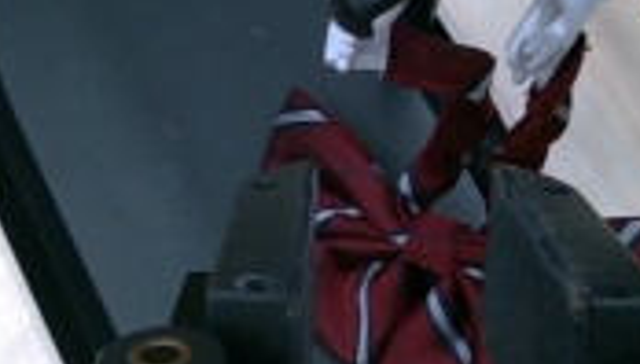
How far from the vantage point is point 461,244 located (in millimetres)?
232

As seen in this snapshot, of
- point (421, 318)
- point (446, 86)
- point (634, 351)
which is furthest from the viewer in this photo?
point (421, 318)

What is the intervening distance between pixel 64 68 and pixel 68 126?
0.073ft

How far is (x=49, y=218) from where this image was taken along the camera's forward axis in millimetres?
280

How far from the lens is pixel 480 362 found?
230mm

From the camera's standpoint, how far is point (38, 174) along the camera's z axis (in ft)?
0.928

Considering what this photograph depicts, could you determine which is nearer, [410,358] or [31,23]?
[410,358]

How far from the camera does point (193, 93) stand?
28.8 centimetres

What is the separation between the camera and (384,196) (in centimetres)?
24.1

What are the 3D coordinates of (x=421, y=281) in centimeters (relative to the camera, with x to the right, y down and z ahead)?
(3.1, 3.0, 24.4)

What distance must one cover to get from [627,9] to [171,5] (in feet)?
0.560

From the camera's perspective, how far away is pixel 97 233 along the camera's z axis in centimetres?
27.9

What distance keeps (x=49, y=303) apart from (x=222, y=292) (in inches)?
8.61

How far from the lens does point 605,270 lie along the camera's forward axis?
75 millimetres

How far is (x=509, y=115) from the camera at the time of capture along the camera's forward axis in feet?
0.952

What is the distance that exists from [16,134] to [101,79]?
3.6cm

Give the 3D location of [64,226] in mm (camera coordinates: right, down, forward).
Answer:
(-89, 15, 279)

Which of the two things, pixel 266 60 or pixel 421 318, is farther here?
pixel 266 60

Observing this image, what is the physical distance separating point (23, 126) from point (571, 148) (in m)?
0.197

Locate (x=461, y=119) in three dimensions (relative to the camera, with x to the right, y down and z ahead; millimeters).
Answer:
(37, -16, 207)

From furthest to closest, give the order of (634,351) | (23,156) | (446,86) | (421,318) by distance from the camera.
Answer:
(23,156)
(421,318)
(446,86)
(634,351)

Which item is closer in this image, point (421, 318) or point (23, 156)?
point (421, 318)

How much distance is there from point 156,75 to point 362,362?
0.411 ft
